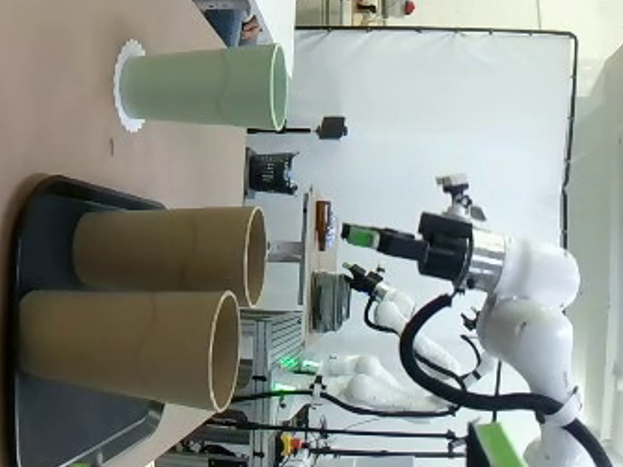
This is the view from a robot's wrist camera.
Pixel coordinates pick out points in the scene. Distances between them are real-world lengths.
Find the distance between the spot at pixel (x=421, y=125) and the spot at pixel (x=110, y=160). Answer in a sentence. Between the spot at pixel (x=421, y=125) and the spot at pixel (x=110, y=160), the distance is 293 centimetres.
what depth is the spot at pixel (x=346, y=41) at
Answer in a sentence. The scene depth at the spot at pixel (x=346, y=41) is 344 centimetres.
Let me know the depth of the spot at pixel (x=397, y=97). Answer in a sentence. From the look of it, the spot at pixel (x=397, y=97) is 343 centimetres from the camera.
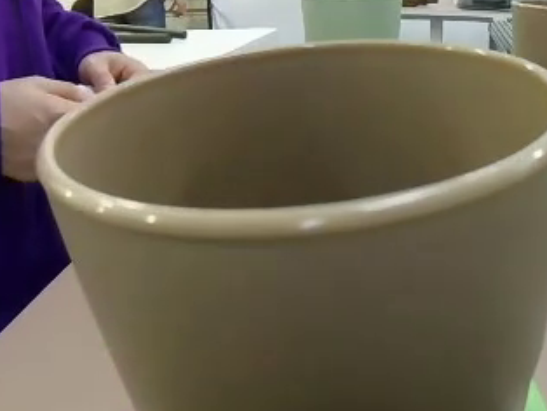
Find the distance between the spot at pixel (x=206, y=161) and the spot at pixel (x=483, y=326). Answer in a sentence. Between the spot at pixel (x=206, y=161) and the spot at pixel (x=483, y=326), the distance is 7 centimetres.
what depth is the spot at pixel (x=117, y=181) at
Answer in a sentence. The scene depth at the spot at pixel (x=117, y=181) is 10 centimetres.
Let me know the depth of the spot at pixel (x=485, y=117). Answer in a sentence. From the look of it, the spot at pixel (x=485, y=117) is 10 centimetres from the camera.
